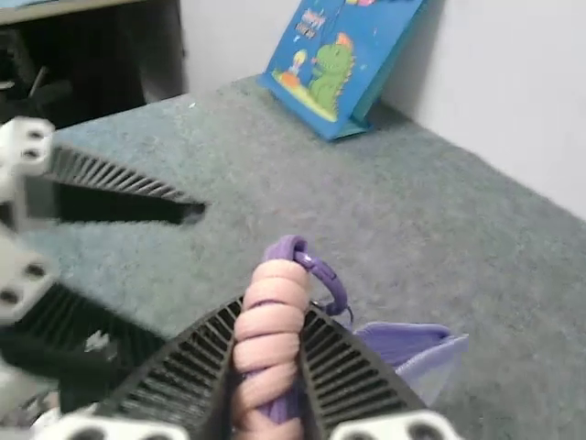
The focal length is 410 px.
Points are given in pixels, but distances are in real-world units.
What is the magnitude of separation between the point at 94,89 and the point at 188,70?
36.5 cm

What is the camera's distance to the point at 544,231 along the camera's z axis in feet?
1.494

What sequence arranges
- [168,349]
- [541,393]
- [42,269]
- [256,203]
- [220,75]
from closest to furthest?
[168,349], [42,269], [541,393], [256,203], [220,75]

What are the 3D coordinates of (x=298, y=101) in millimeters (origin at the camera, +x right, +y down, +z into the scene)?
(14, -163, 593)

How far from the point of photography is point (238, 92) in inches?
25.72

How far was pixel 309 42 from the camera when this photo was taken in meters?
0.577

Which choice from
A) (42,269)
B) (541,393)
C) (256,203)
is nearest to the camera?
(42,269)

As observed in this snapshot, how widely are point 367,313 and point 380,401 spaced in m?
0.318

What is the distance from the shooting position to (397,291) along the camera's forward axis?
406 mm

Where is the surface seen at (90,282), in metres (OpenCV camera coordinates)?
(-0.192, 0.065, 0.404)

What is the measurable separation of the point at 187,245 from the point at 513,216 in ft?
1.192

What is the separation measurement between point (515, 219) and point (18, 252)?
0.479 m

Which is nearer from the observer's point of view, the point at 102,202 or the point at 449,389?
the point at 102,202

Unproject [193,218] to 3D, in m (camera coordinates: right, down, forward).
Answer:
(-0.043, 0.001, 0.188)

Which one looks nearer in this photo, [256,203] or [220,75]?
[256,203]

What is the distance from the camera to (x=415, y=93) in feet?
1.891

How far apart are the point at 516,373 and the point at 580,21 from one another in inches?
12.92

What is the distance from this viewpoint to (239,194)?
49.5cm

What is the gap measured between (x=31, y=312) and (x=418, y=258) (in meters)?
0.374

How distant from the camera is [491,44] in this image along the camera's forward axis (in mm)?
466

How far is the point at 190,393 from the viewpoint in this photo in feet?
0.276

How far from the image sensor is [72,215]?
0.551 ft

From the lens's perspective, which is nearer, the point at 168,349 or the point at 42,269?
the point at 168,349
